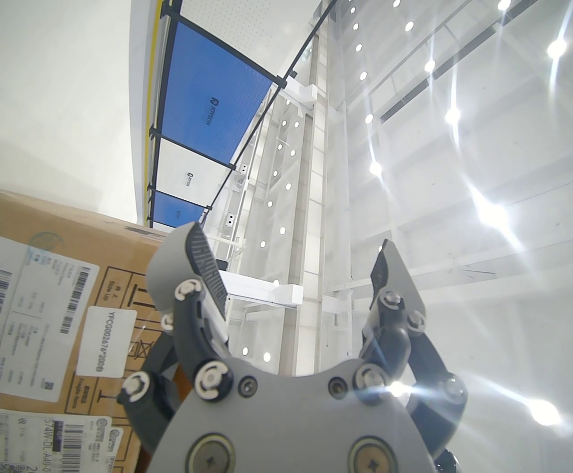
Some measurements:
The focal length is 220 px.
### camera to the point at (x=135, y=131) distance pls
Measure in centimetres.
220.9

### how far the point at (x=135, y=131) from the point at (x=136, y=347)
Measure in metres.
2.876

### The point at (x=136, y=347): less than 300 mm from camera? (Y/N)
Y

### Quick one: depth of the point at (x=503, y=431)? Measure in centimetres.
261.5

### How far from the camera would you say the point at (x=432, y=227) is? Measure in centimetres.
421.7

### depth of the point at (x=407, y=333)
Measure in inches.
3.0

